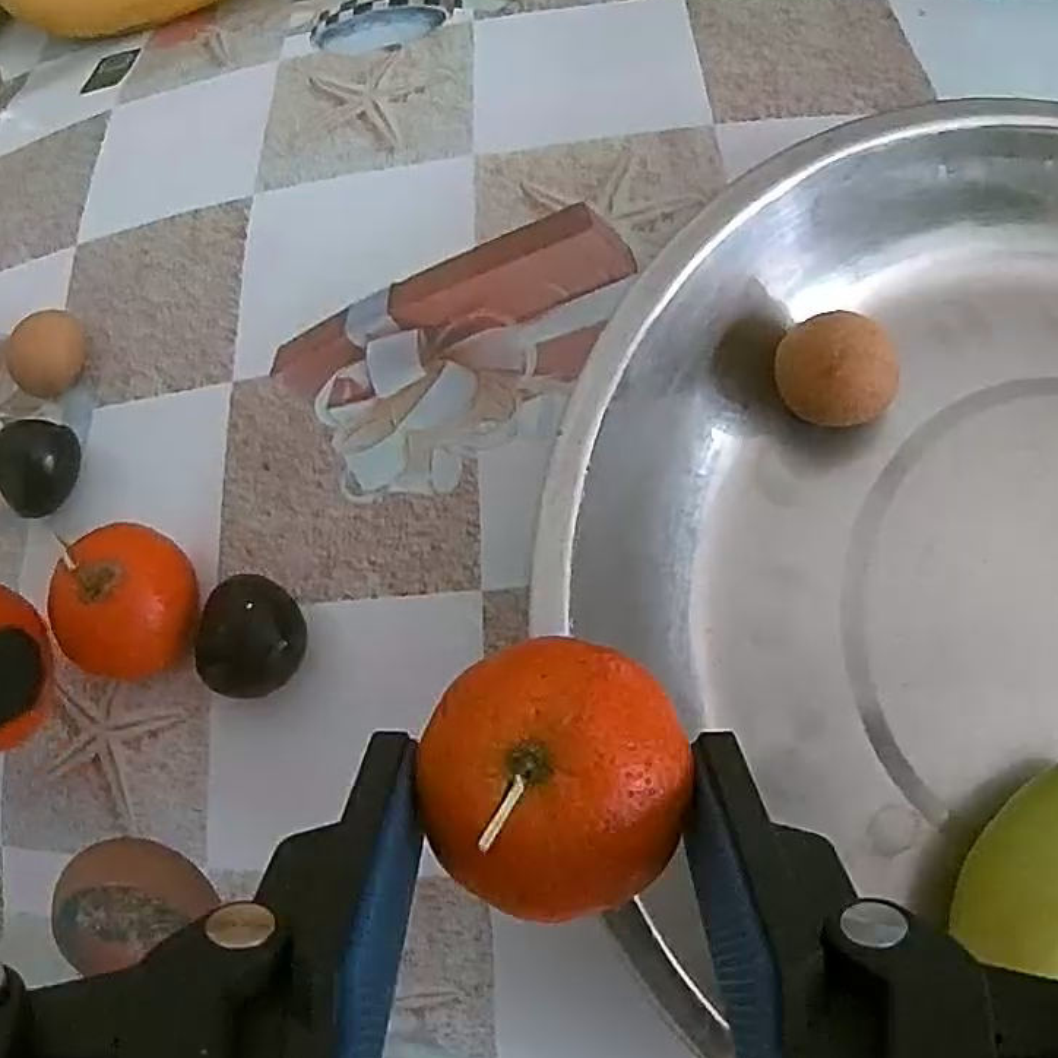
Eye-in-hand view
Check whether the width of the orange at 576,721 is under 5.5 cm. yes
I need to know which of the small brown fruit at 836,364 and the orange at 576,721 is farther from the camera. the small brown fruit
